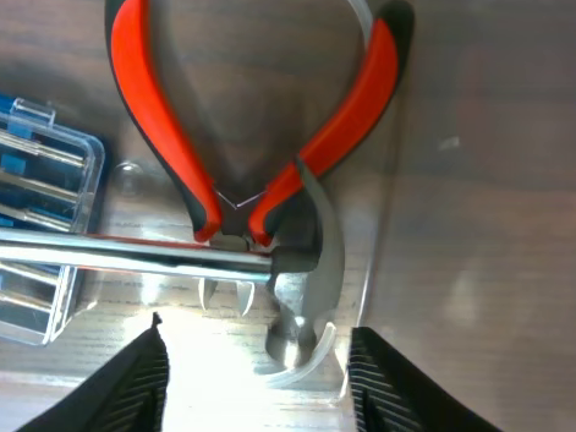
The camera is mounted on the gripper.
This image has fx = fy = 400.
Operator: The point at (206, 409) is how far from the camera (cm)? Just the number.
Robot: 15.4
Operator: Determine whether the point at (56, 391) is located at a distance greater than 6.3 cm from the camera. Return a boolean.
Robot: True
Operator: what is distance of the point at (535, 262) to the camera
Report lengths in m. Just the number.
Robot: 0.153
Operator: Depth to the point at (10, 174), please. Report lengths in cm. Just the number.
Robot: 11.9
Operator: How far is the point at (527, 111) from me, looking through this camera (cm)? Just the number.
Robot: 14.1
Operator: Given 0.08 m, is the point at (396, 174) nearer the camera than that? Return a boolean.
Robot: False
